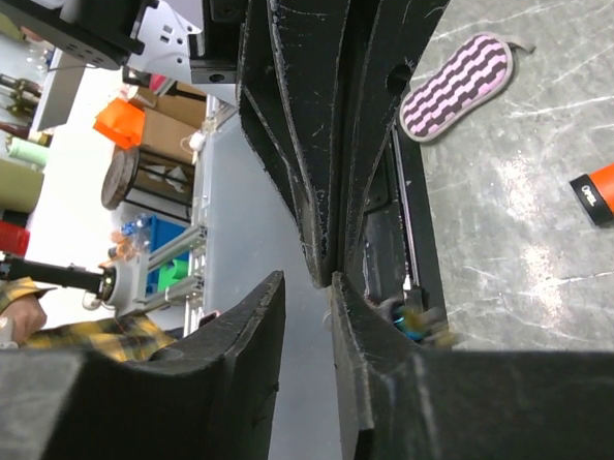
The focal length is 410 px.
> How long would a straight line from point (x=245, y=421) to point (x=226, y=250) be?
[a] 0.772 m
[b] 0.367 m
[c] 0.532 m
[d] 1.119 m
a
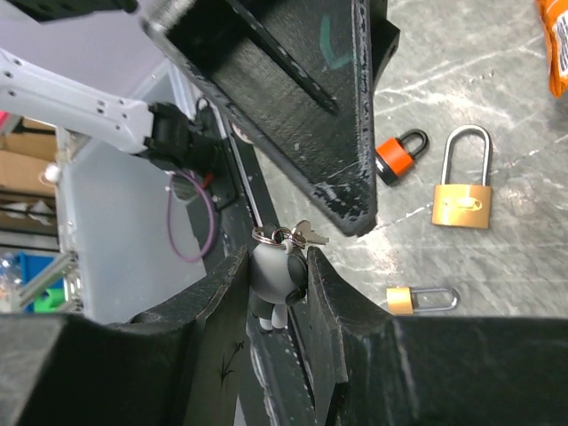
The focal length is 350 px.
> How long would a straight line from point (x=16, y=254) to point (x=347, y=201) be?
[a] 2.227 m
[b] 1.094 m
[c] 0.766 m
[d] 1.561 m
a
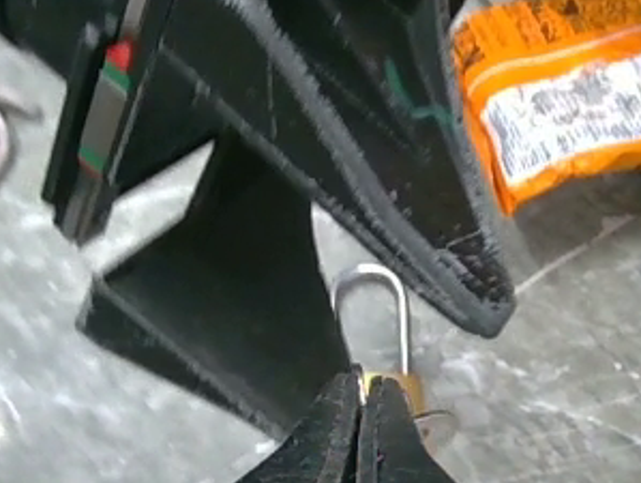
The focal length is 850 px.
> How long would a straight line from point (x=123, y=155) to point (x=153, y=18) be?
[a] 0.054 m
[b] 0.033 m
[c] 0.148 m
[d] 0.089 m
b
